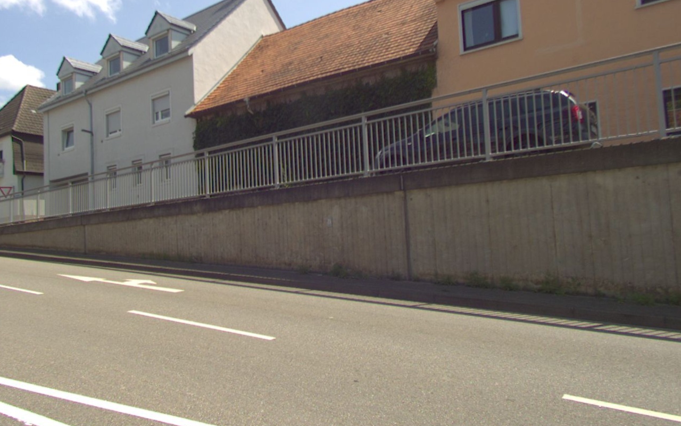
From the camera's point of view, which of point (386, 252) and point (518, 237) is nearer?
point (518, 237)

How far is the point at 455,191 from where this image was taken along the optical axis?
9855mm

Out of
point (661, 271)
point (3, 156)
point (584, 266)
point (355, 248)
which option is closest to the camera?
point (661, 271)

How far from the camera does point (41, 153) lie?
33.7m

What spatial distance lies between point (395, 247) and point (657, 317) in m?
4.36

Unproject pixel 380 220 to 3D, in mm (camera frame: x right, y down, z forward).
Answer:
(750, 149, 10685)

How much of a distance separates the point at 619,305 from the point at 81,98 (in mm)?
27970

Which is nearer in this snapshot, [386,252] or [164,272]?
[386,252]

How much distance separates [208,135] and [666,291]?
1816cm

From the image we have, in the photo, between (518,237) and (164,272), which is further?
(164,272)

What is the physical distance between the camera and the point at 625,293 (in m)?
8.39

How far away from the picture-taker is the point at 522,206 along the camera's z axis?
921 cm

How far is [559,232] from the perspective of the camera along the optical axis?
29.3 ft

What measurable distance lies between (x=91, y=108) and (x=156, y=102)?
544cm

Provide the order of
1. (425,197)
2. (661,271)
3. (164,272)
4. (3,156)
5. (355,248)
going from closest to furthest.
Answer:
(661,271), (425,197), (355,248), (164,272), (3,156)

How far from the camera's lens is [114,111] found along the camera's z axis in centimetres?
2672

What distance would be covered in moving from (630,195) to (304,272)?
604cm

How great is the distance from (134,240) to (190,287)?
6064 millimetres

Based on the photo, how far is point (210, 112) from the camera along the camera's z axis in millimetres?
22278

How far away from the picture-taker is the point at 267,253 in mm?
12311

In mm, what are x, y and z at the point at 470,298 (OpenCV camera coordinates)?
(1953, 1273, 8508)

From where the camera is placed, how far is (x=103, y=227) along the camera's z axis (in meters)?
16.3

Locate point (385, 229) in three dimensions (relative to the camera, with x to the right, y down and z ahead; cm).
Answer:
(86, 30, 1057)
